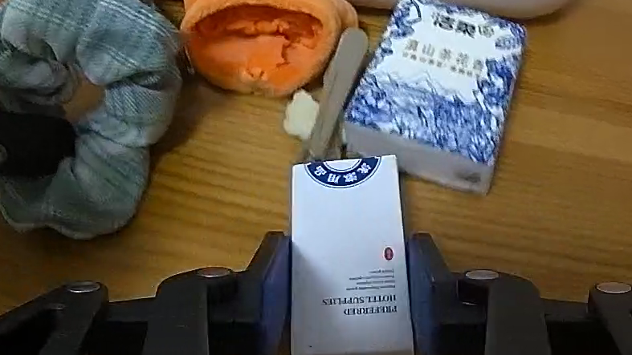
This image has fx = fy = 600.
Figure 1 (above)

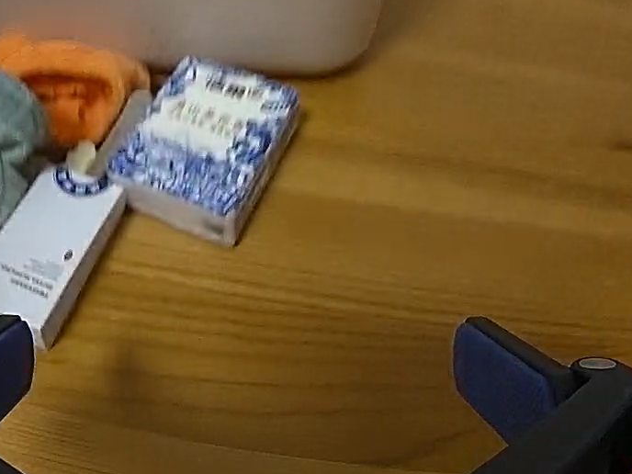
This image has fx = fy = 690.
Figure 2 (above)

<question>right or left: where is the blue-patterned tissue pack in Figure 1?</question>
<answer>right</answer>
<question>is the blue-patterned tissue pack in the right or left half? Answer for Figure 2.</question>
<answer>left</answer>
